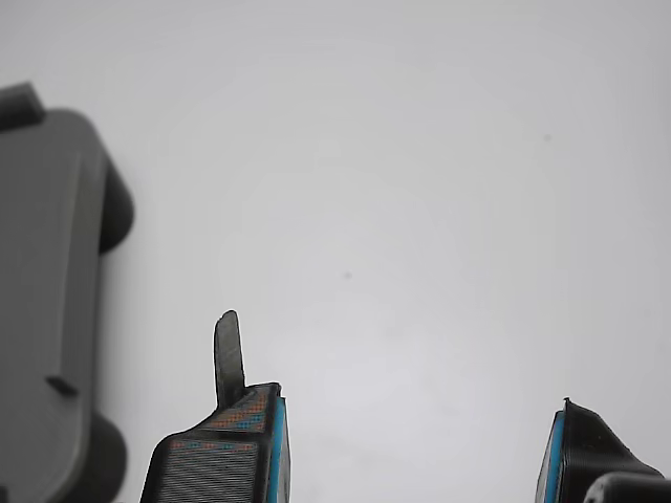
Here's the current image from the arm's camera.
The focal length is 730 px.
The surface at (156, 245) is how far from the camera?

The photo places the surface at (156, 245) at a depth of 32.3 cm.

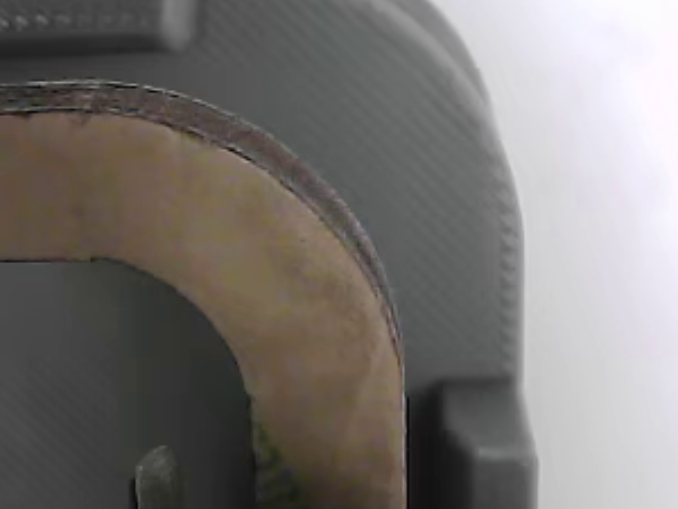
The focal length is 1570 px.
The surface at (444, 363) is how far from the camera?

The photo places the surface at (444, 363) at a depth of 16.0 cm.

